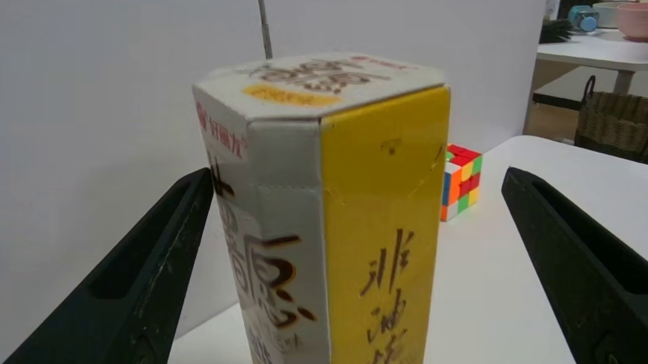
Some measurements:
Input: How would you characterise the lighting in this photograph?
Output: Soft, fairly even indoor lighting
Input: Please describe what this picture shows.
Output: A yellow-and-white hexagonal box with dark printed characters stands between two black gripper fingers, with a colourful puzzle cube behind it on a white surface and a woven basket and other items in the background.
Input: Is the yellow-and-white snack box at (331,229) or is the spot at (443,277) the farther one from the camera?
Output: The spot at (443,277)
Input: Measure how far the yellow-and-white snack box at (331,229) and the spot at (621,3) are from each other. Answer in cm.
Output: 148.8 cm
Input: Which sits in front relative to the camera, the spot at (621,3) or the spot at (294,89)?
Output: The spot at (294,89)
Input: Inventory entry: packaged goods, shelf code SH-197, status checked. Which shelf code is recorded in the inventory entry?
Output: The recorded shelf code is SH-197.
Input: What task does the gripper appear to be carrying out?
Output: Grasping or positioning around a box
